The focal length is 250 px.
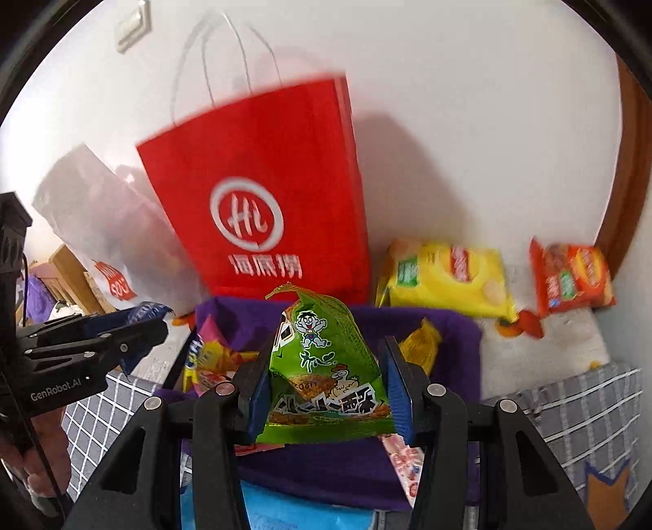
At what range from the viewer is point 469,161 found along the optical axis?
0.266 m

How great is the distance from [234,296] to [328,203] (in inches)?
7.86

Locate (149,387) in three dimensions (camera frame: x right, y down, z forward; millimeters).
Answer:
(-250, 152, 254)

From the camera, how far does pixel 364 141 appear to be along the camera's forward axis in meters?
0.279

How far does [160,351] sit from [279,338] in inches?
13.22

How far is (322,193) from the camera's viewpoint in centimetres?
20.2

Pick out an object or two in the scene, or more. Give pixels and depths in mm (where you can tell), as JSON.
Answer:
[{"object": "green snack bag", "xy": [322, 367], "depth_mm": 97}, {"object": "yellow chip bag", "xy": [444, 277], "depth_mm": 286}, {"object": "grey checked cloth", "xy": [579, 408]}]

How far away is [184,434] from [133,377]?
1.082 feet

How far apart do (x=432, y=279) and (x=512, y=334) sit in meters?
0.135

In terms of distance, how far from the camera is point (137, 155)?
310mm

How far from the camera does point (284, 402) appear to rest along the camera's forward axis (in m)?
0.098

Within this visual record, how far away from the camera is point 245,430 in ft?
0.208

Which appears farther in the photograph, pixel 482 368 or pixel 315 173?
pixel 482 368

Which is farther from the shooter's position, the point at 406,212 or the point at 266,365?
the point at 406,212

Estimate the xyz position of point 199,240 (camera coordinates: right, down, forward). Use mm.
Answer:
(-159, -45, 272)

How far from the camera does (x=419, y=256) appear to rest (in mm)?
311

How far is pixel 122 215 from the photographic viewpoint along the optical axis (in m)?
0.244
